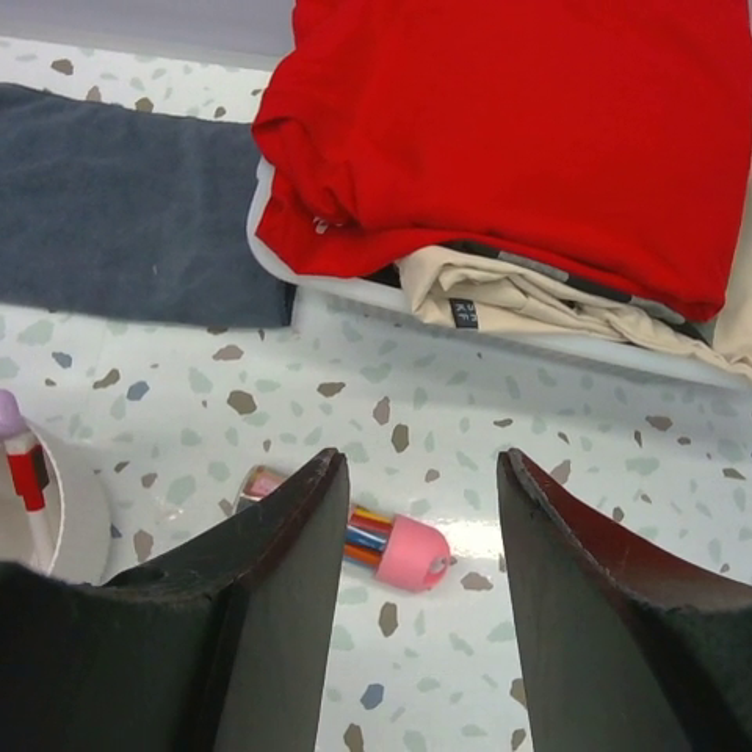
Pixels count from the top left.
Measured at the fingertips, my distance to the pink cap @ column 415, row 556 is 0.232 m.
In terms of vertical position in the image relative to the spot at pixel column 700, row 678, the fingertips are further up.
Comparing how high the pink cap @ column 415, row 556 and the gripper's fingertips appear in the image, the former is lower.
